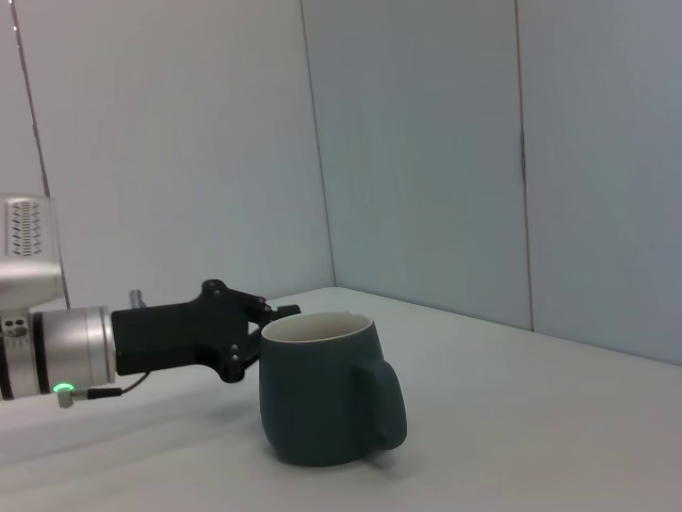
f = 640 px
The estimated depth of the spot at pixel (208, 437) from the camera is 20 inches.
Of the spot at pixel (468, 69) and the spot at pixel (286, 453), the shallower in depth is the spot at pixel (286, 453).
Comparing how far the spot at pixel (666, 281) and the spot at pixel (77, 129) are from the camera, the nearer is the spot at pixel (666, 281).
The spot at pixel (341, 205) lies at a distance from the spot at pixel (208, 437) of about 20 inches.
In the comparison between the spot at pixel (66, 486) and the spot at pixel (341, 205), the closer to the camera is the spot at pixel (66, 486).
